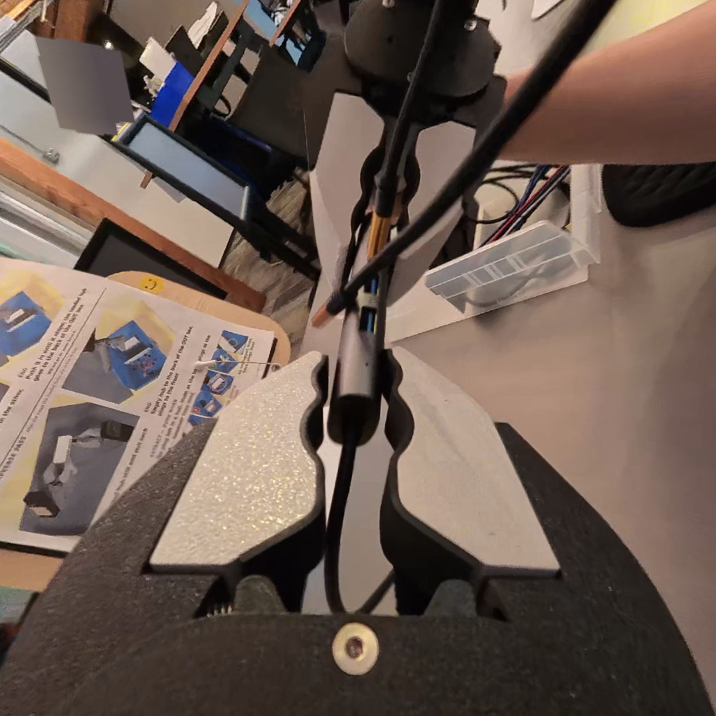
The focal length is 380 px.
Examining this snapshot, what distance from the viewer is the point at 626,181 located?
373mm

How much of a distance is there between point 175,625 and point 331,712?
0.025 metres

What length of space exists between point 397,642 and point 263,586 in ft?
0.071

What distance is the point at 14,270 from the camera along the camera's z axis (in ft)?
1.472

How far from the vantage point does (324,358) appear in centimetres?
11.9

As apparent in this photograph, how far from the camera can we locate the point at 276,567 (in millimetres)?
66

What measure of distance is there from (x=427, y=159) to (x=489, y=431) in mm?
140

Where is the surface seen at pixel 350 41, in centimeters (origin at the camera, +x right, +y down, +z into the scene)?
(-0.3, -14.5, 18.6)

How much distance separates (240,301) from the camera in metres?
3.226

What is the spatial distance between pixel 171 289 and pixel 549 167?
470 mm

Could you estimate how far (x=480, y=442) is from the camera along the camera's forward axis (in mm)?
87

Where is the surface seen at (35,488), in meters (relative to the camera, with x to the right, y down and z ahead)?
(-0.301, 0.122, 0.353)

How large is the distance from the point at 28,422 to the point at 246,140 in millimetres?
3005

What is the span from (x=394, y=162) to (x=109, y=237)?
0.967 m

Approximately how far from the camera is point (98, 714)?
0.041 m

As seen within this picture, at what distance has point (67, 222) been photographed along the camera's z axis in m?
4.213

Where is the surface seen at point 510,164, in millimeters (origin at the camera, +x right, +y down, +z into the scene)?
(203, -255, 526)

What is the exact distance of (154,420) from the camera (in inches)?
16.29
